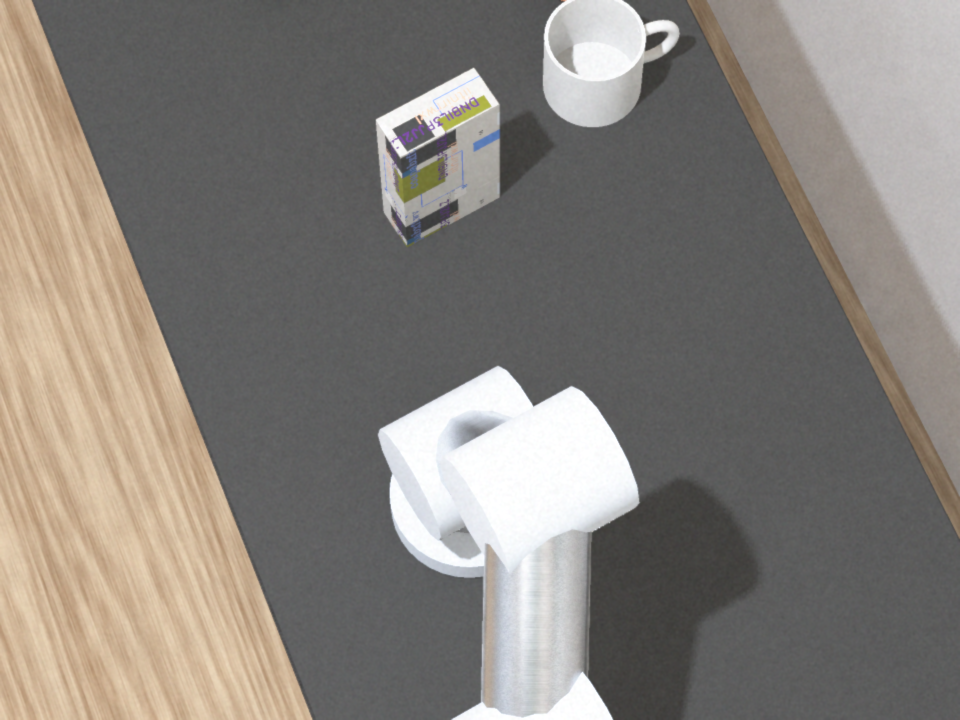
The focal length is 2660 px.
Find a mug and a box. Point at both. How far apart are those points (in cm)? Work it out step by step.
Mug: pixel (598, 59), depth ≈ 242.5 cm
Box: pixel (439, 157), depth ≈ 223.9 cm
Offset across the image ≈ 17.6 cm
Depth offset = 242.5 − 223.9 = 18.6 cm
Distance = √(offset across the image² + depth offset²) = √(17.6² + 18.6²) = 25.6 cm
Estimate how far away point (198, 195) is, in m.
2.376
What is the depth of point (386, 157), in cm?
224.7
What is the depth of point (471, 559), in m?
2.199
